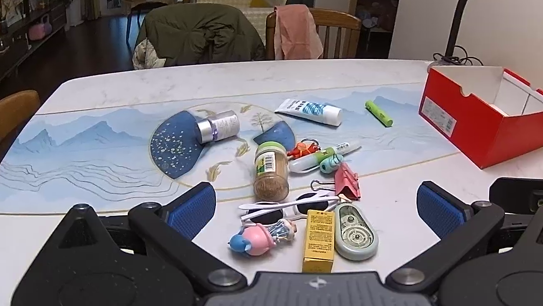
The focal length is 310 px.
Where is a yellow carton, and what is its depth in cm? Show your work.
Pixel: (318, 245)
Edge pixels: (304, 240), (334, 243)
Apparent span = sqrt((334 - 304)^2 + (243 - 240)^2) = 30 px
Real span: about 3.1 cm
Depth = focal length * real span / apparent span = 310 * 3.1 / 30 = 32.0 cm
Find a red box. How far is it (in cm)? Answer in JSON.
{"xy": [490, 113], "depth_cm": 48.4}
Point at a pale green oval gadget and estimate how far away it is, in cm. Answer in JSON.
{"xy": [356, 240], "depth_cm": 34.3}
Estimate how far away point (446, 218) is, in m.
0.109
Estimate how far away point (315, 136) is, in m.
0.556
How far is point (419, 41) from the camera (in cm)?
135.6
